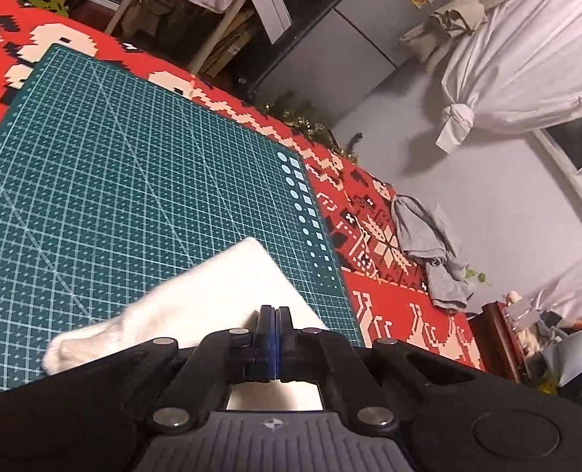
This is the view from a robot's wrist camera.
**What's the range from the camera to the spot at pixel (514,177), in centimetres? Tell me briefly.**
In camera coordinates, the spot at pixel (514,177) has a depth of 115.5 cm.

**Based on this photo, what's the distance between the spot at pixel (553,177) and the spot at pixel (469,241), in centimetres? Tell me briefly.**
Straight-line distance, the spot at pixel (553,177) to the spot at pixel (469,241): 44.7 cm.

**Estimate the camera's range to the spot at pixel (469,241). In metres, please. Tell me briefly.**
The camera sees the spot at pixel (469,241) at a depth of 1.260 m.

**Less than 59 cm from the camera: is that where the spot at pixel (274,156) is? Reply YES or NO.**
YES.

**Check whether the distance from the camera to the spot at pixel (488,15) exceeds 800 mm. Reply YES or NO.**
YES.

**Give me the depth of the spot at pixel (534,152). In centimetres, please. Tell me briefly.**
Seen from the camera, the spot at pixel (534,152) lies at a depth of 110.3 cm.

